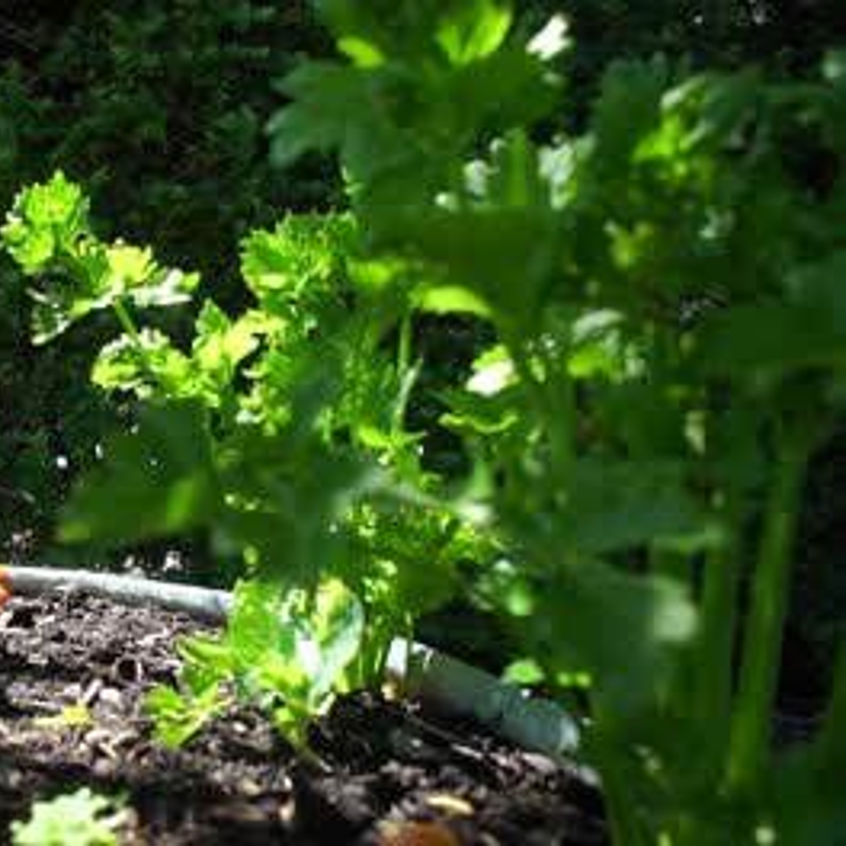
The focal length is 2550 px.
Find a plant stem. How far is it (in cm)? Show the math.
Location: (767, 616)
Edges: (741, 789), (793, 434)
Span in the image = sqrt((793 - 741)**2 + (789 - 434)**2) = 359 px
Physical span ~ 17.0 cm
Depth = focal length * physical span / span in the image = 2550 * 17.0 / 359 = 120.8 cm
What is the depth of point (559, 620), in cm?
110.0
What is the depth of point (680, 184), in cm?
117.5
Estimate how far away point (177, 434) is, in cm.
122.2
